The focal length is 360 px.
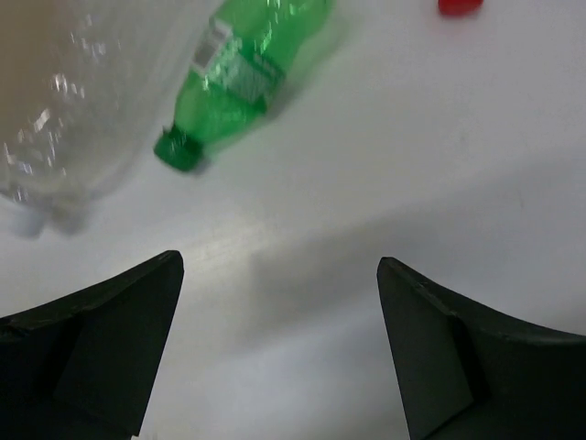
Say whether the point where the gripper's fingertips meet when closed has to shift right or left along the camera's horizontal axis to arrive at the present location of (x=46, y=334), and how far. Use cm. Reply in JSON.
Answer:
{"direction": "left", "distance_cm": 4.3}

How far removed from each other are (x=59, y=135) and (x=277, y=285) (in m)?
0.198

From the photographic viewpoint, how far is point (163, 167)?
0.864 feet

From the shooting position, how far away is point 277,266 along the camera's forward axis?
25.6 cm

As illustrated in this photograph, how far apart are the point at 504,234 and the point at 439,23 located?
0.162m

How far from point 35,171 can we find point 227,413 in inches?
8.89

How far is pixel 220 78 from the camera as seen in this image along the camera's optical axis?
0.208 meters

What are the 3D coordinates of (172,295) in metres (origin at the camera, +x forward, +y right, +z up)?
(0.140, -0.047, -0.028)

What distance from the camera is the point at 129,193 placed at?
10.33 inches

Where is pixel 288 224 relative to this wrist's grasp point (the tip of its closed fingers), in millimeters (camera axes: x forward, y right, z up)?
(108, 3, 16)

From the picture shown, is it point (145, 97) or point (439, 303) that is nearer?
point (439, 303)

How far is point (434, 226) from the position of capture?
25.5 cm

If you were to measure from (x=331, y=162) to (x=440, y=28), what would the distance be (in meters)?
0.130

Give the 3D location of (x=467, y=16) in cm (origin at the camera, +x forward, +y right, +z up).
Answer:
(26.5, 13.0, 15.4)

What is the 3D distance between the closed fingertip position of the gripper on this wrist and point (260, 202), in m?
0.116

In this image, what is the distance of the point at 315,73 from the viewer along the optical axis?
26.5 cm

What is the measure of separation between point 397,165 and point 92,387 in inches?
8.95

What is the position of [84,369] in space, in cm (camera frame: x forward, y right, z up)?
(8.3, -4.9, -3.4)

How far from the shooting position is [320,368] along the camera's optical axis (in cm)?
25.0

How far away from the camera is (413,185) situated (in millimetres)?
257

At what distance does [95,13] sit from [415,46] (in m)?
0.244

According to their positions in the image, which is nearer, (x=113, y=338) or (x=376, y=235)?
(x=113, y=338)

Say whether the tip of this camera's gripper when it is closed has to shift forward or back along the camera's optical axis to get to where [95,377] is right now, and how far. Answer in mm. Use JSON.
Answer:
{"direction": "back", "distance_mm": 62}

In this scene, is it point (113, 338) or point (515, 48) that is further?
point (515, 48)

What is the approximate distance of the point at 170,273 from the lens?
0.455 ft
